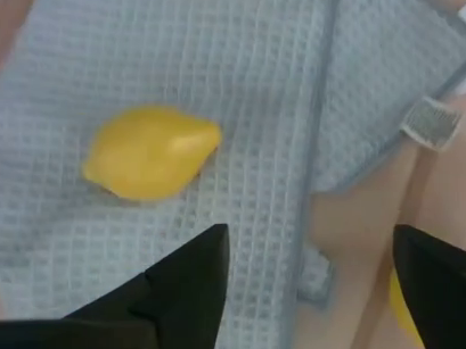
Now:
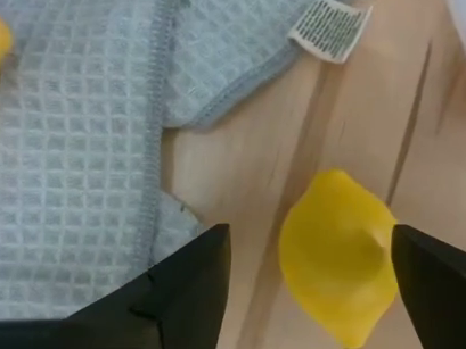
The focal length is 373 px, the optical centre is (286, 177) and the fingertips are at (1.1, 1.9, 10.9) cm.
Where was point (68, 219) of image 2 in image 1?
[240, 257]
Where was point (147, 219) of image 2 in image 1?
[296, 260]
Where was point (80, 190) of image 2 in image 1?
[249, 237]
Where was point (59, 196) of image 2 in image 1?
[236, 240]
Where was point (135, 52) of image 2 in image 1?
[294, 143]
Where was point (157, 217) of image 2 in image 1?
[303, 259]
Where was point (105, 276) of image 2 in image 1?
[267, 299]
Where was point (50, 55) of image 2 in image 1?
[237, 143]
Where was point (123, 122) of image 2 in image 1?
[283, 190]
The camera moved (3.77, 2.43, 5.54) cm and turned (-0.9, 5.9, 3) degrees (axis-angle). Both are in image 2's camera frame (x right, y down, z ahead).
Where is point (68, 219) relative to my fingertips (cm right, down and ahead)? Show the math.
In image 1: (240, 257)
Lens distortion: small
With the camera's turn undone = (240, 257) rotated by (0.9, -5.9, -3) degrees = (205, 256)
Shift in x = 205 - 68 = 137 px
Pixels from centre = 205 - 286 = -81 px
Depth = (focal length × move right - pixels from centre × move ahead) / shift = (373 × 3.77 - (-81) × 5.54) / 137 = (1406.21 - (-448.74)) / 137 = 1854.95 / 137 = 13.5 cm
Right of the camera = (x - centre x) × depth / focal length = (68 - 286) × 13.5 / 373 = -7.9 cm
Down from the camera = (y - centre y) × depth / focal length = (219 - 177) × 13.5 / 373 = 1.5 cm
Offset = (right, down, depth) - fingertips = (-7.9, 1.5, 13.5) - (1.1, 1.9, 10.9) = (-9.0, -0.4, 2.6) cm
Between the fingers? no
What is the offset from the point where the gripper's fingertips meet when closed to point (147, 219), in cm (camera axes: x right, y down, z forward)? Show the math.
In image 1: (296, 260)
Lens distortion: small
With the camera's turn undone = (296, 260) rotated by (0.9, -5.9, -3) degrees = (262, 254)
Shift in x = 262 - 147 = 115 px
Pixels from centre = 262 - 286 = -24 px
Depth = (focal length × move right - pixels from centre × move ahead) / shift = (373 × 3.77 - (-24) × 5.54) / 115 = (1406.21 - (-132.96)) / 115 = 1539.17 / 115 = 13.4 cm
Right of the camera = (x - centre x) × depth / focal length = (147 - 286) × 13.4 / 373 = -5.0 cm
Down from the camera = (y - centre y) × depth / focal length = (219 - 177) × 13.4 / 373 = 1.5 cm
Offset = (right, down, depth) - fingertips = (-5.0, 1.5, 13.4) - (1.1, 1.9, 10.9) = (-6.1, -0.4, 2.5) cm
Between the fingers? no
